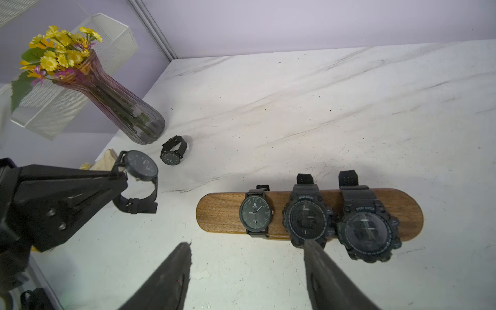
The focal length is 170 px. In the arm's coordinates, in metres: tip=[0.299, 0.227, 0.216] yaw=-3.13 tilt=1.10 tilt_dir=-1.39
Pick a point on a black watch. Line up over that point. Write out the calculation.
Black watch: at (171, 157)
Spot straight below the gripper: (289, 270)
Offset right in the picture ≈ -0.239 m
Offset up in the picture ≈ 0.207 m
Picture right, in the arm's axes = (cos(yaw), sin(yaw)) = (cos(-3.13), sin(-3.13)) = (-1.000, -0.012)
Picture up, in the arm's axes = (-sin(yaw), cos(yaw)) = (0.012, -1.000)
Move = offset right × picture right + offset up × picture up = -0.239 × (-1.000, -0.012) + 0.207 × (0.012, -1.000) = (0.241, -0.204) m
New position = tip + move = (0.299, 0.227) + (0.241, -0.204) = (0.540, 0.023) m
Distance to move = √(0.241² + (-0.204)²) = 0.316 m
Lined up before the move (within 0.02 m)? 0.316 ≥ 0.02, so no
